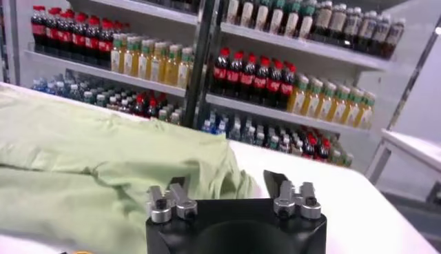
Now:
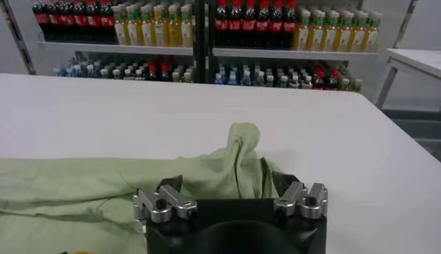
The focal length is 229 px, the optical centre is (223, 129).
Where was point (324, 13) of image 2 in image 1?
[321, 83]
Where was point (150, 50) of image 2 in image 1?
[142, 83]
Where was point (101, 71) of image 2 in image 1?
[85, 93]
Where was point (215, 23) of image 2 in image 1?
[213, 70]
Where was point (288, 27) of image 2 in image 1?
[285, 89]
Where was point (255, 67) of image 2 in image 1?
[246, 121]
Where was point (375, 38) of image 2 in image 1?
[368, 117]
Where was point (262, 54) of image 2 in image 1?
[256, 110]
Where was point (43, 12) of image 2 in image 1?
[41, 24]
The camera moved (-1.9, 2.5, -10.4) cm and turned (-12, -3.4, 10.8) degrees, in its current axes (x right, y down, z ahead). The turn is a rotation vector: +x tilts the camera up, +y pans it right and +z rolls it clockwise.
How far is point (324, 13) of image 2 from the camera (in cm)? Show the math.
In image 1: (321, 83)
Lens distortion: small
Without the rotation = (321, 83) rotated by (12, 3.4, -10.8) degrees = (330, 7)
Disparity in x = 330 - 324 = 6 px, too small to triangulate
Estimated depth ≈ 114.5 cm
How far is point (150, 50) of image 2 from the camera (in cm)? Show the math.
In image 1: (142, 83)
Lens distortion: small
Without the rotation = (142, 83) rotated by (12, 3.4, -10.8) degrees = (141, 48)
Disparity in x = 141 - 150 = -9 px, too small to triangulate
Estimated depth ≈ 124.3 cm
